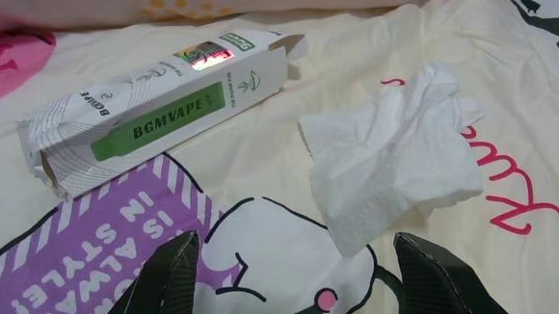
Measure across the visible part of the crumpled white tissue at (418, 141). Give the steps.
Actual size ≈ 10.8 cm
Opposite edges: (312, 193), (477, 113)
Apparent size = √((477 - 312)² + (193 - 113)²) = 183 px
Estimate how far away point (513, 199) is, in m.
0.23
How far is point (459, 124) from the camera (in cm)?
18.7
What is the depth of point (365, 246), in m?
0.20
